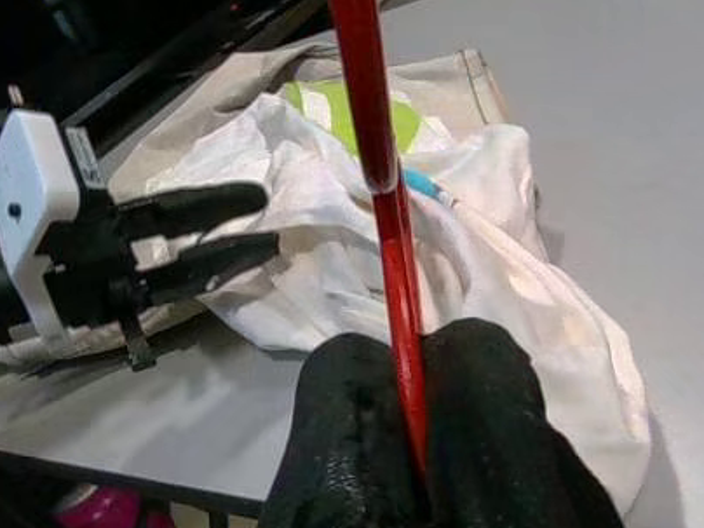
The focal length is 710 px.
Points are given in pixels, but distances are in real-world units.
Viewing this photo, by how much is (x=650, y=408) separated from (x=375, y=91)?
7.95 inches

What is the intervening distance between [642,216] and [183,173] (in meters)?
0.307

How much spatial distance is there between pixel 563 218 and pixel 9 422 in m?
0.354

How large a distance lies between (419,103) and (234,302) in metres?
0.227

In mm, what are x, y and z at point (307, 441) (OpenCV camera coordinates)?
(-4, 18, 69)

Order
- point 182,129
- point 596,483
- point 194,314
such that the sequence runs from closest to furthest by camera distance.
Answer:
point 596,483 → point 194,314 → point 182,129

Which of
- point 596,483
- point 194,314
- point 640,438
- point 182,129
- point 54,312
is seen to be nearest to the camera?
point 596,483

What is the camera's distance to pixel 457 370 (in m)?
0.076

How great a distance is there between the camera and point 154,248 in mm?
381

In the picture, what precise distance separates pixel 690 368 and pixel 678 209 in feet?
0.365

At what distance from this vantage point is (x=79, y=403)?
42.2cm

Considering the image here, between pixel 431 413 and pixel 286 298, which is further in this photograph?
pixel 286 298

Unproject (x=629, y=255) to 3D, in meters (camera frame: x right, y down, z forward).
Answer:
(0.124, -0.004, 0.312)

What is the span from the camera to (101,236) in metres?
0.288

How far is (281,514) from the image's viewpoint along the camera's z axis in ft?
0.203

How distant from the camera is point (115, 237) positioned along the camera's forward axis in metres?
0.293

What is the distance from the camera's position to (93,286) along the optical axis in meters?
0.302

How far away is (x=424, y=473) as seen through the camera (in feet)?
0.228

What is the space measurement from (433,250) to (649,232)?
0.363 feet

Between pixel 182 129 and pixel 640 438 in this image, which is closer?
pixel 640 438

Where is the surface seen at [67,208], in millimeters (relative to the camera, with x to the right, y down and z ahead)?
(-103, -20, 258)

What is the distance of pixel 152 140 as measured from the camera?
60.3 cm

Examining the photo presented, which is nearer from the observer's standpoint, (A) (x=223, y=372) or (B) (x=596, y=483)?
(B) (x=596, y=483)
